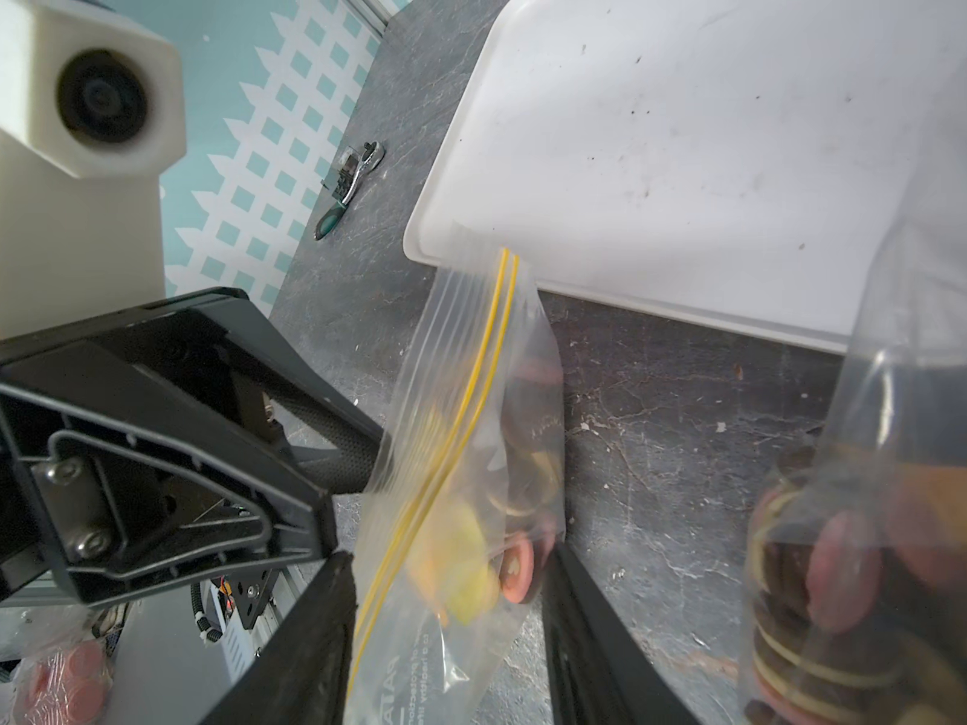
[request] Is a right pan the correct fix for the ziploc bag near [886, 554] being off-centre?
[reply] yes
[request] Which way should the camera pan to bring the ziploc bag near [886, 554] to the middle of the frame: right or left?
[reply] right
